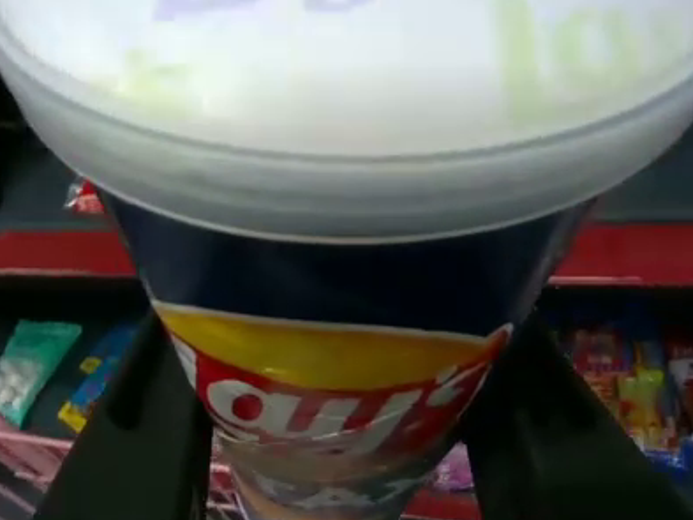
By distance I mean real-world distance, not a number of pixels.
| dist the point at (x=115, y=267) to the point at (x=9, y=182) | 22.4 centimeters |
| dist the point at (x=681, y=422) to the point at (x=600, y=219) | 44.7 centimeters |
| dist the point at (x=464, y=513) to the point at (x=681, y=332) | 39.6 centimeters |
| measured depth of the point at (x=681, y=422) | 71.8 centimeters |
